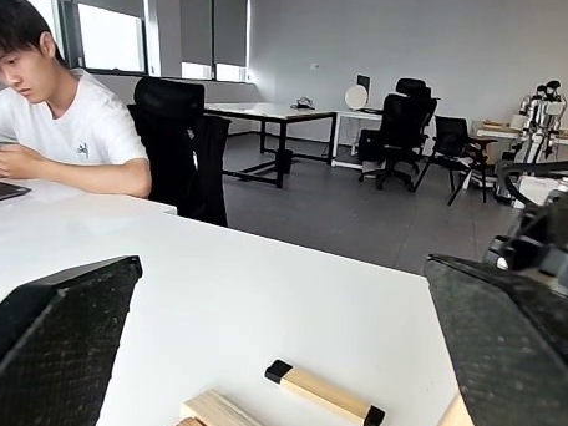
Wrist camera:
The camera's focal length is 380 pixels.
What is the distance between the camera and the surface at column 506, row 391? 6.4 centimetres
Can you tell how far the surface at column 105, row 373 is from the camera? 7.6 centimetres
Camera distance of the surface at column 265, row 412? 34.5 centimetres
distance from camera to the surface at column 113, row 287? 8.1 centimetres
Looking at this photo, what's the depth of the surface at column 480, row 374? 7.1 centimetres
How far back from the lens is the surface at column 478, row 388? 7.2 centimetres
